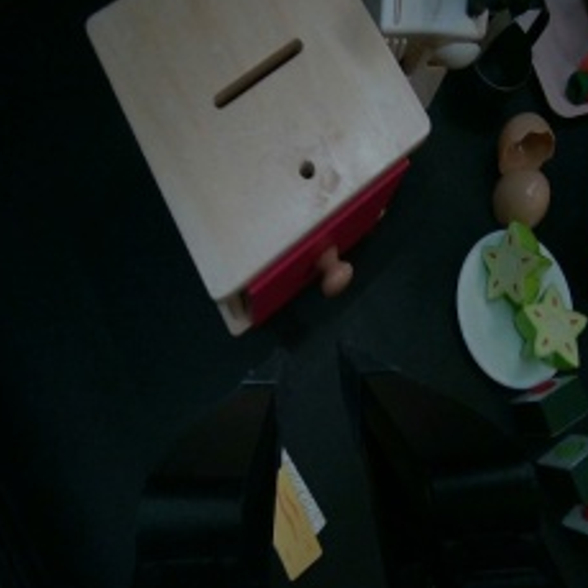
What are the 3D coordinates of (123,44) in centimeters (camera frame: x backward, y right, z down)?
(-30.6, -12.9, -14.2)

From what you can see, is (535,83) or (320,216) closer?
(320,216)

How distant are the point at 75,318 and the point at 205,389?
5.62 inches

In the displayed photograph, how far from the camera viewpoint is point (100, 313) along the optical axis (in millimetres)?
405

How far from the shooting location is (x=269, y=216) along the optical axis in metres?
0.288

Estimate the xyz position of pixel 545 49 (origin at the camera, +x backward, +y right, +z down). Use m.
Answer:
(-0.502, 0.320, -0.233)

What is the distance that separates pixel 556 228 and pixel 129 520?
0.514 meters

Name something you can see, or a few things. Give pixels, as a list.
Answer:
- red drawer [302,259]
- egg sushi [295,515]

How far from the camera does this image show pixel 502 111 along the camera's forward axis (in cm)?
48.1

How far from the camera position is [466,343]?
0.410m

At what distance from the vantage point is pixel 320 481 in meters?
0.388

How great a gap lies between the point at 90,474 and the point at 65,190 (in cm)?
22.2

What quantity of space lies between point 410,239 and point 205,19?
10.19 inches

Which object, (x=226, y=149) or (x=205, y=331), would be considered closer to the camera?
(x=226, y=149)

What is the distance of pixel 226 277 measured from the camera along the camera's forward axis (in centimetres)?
28.0

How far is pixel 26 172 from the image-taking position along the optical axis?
1.406 feet

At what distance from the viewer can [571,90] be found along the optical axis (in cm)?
48.3
